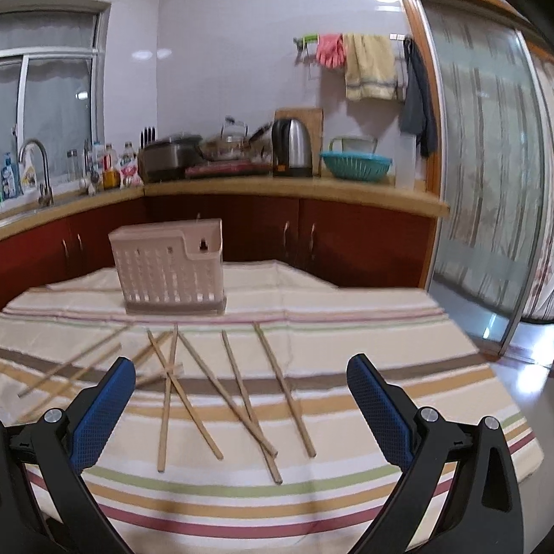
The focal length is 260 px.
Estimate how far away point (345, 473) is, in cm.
18.1
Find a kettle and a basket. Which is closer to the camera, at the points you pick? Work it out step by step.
Kettle: at (291, 139), depth ≈ 77.7 cm
Basket: at (168, 266), depth ≈ 40.1 cm
Comparison: 40.1 < 77.7
Closer to the camera: basket
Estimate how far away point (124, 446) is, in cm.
21.5
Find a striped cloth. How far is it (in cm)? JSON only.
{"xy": [208, 504], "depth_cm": 16.5}
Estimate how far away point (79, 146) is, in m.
1.288
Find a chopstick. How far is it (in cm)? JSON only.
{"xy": [258, 327], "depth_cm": 39.8}
